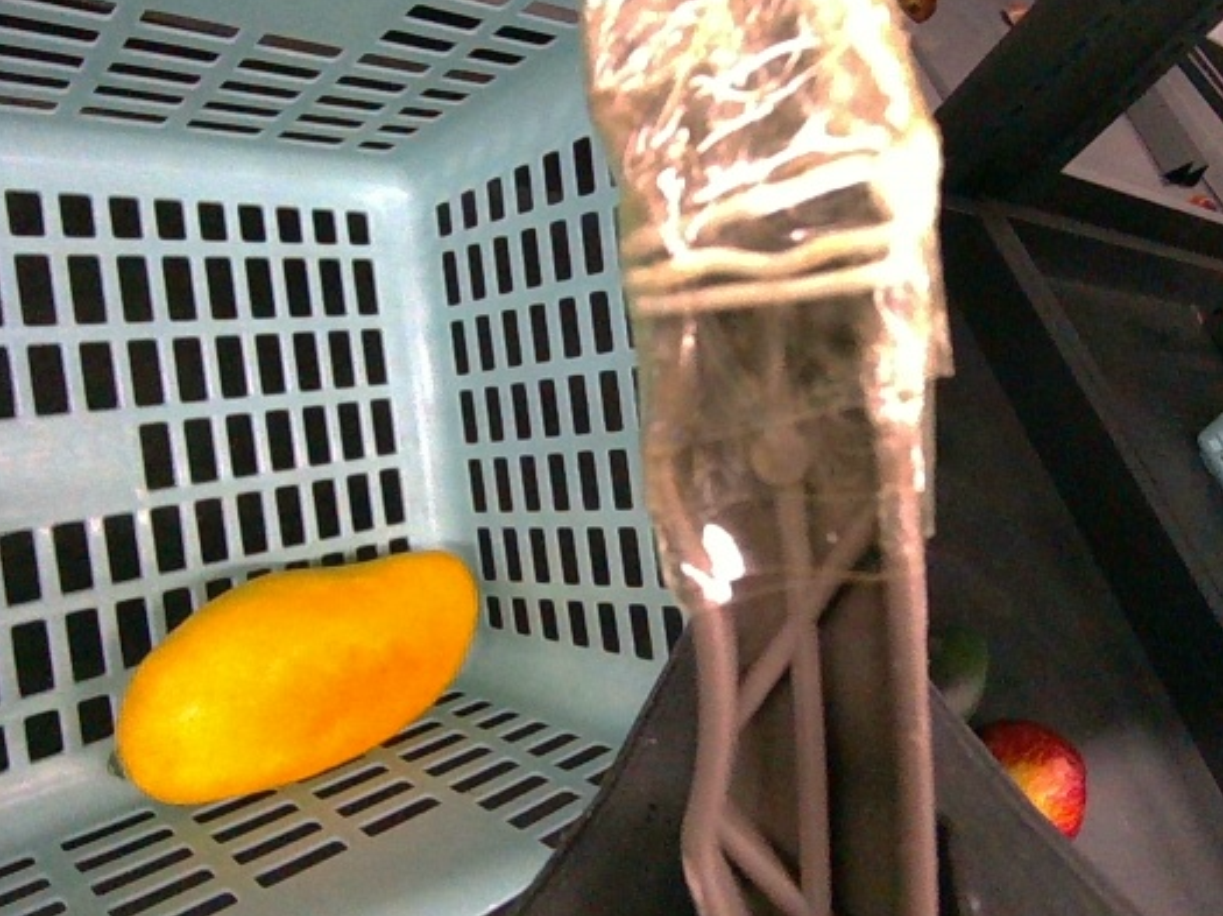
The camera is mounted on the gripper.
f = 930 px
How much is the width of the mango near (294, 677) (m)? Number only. 0.060
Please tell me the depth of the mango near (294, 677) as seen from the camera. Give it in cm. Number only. 25.9
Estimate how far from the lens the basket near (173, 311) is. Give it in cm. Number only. 29.6
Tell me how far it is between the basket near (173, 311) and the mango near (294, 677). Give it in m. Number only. 0.125
